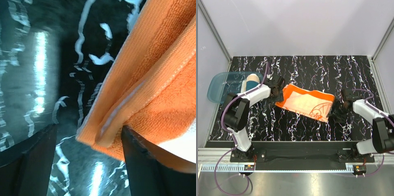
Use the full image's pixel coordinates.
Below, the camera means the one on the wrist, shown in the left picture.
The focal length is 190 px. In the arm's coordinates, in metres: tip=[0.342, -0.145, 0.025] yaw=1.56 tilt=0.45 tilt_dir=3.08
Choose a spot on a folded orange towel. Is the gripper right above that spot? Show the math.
Folded orange towel: at (176, 81)
Where the gripper would land: (88, 131)
Gap right in the picture ≈ 0.062 m
Gap up in the picture ≈ 0.043 m
Picture right, in the arm's axes = (cos(yaw), sin(yaw)) = (cos(1.56), sin(1.56)) = (0.011, 1.000)
Picture up, in the arm's axes = (-sin(yaw), cos(yaw)) = (-1.000, 0.011)
Move = gap right * picture right + gap up * picture up = 0.062 * (0.011, 1.000) + 0.043 * (-1.000, 0.011) = (-0.042, 0.062) m
Target = tip + move = (0.342, -0.145) + (-0.042, 0.062) = (0.300, -0.083) m
Distance to move = sqrt((-0.042)^2 + 0.062^2) = 0.075 m
Lined up (within 0.02 m)? 0.075 >= 0.02, so no
